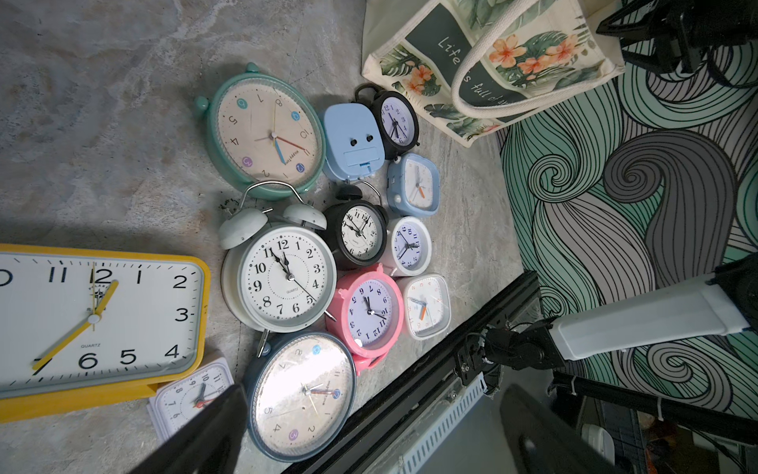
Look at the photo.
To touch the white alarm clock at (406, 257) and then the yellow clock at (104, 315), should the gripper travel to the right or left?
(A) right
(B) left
(B)
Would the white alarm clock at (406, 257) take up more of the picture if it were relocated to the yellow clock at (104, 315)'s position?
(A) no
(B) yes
(B)
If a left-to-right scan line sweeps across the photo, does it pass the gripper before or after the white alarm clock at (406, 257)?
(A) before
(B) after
(A)
